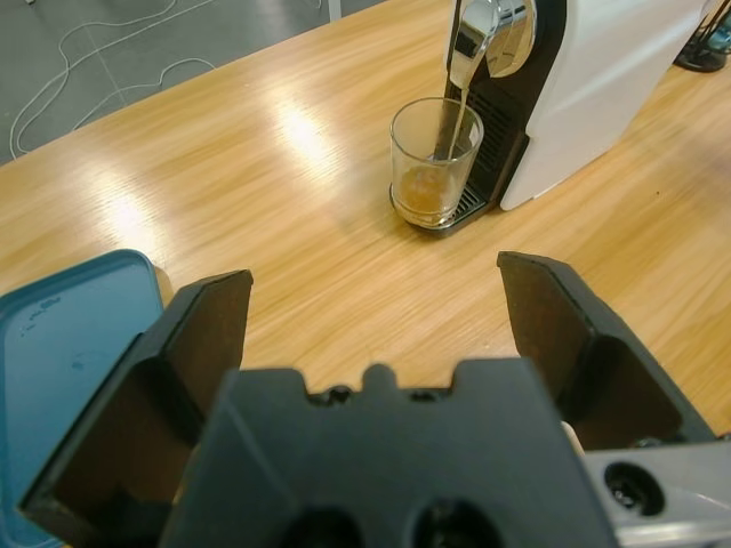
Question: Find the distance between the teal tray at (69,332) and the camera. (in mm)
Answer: 312 mm.

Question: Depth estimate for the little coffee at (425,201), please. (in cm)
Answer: 30.2 cm.

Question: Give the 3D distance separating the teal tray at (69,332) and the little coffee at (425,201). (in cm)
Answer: 35.1 cm.

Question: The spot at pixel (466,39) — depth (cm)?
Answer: 22.0 cm.

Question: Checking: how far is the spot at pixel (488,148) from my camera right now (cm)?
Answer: 30.0 cm.

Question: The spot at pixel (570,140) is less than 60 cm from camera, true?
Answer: Yes.

